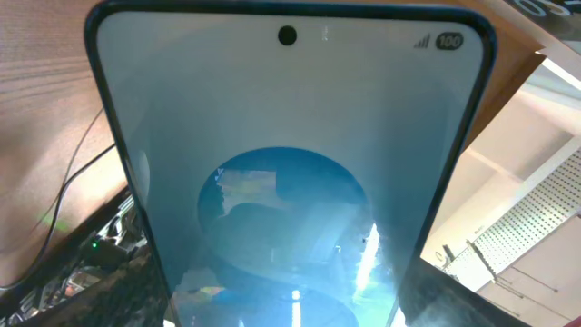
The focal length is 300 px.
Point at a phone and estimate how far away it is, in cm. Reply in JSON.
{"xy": [291, 107], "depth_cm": 6.1}
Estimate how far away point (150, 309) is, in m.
0.08
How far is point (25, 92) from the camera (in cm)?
25.5
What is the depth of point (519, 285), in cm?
220.4
